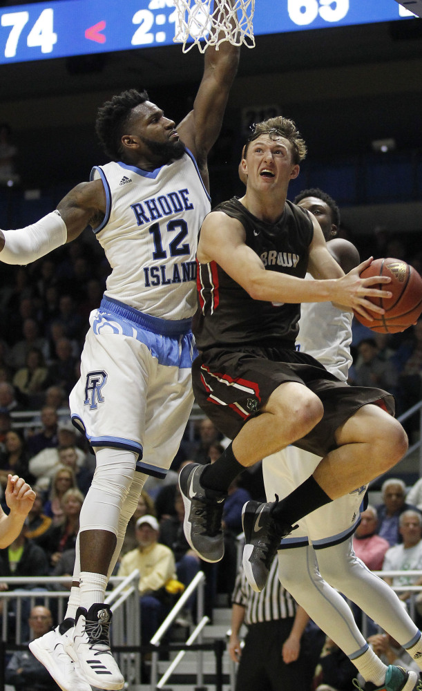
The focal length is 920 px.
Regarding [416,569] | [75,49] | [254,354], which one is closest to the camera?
[254,354]

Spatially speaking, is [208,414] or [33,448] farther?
[33,448]

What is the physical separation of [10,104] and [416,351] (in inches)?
316

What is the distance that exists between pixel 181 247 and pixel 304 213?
0.69 metres

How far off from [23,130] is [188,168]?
12.2 metres

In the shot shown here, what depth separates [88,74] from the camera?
1348 centimetres

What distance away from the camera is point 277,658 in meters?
7.25

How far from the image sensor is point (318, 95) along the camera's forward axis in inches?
573

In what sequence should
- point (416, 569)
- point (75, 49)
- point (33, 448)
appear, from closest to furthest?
point (416, 569)
point (75, 49)
point (33, 448)

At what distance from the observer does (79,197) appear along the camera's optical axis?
486cm

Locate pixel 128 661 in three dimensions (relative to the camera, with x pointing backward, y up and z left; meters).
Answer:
(-7.66, -2.64, 0.69)

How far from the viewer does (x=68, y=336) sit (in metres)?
14.5

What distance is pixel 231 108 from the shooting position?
1502 centimetres

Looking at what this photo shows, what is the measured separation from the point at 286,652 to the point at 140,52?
8574mm

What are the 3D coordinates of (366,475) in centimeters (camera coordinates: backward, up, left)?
(-441, -63, -75)

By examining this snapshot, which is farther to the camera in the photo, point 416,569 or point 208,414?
point 416,569

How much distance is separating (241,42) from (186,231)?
116 centimetres

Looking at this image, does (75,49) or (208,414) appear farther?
(75,49)

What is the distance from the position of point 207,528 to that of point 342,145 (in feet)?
43.4

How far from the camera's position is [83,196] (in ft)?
16.0

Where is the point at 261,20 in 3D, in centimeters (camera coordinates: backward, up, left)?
(-895, 317, -49)

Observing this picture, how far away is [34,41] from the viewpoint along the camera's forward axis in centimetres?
974

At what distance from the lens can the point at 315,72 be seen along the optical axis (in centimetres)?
1383
